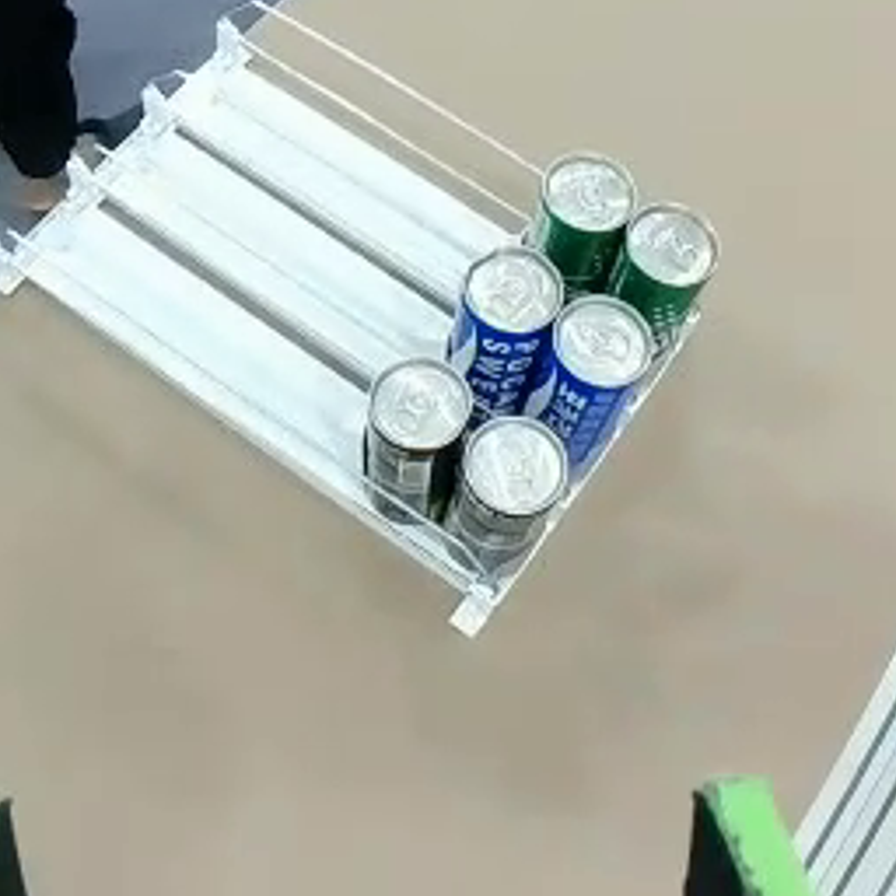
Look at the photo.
**Question:** What gripper opening do I need for the dark can seen at (418, 400)? (Unit: meters) Tell me briefly.
**Answer:** That'd be about 0.045 meters.

**Question:** what's the real distance the dark can seen at (418, 400) to the blue beverage can seen at (512, 288)
(Unit: meters) Tell me briefly.
**Answer:** It's about 0.075 meters.

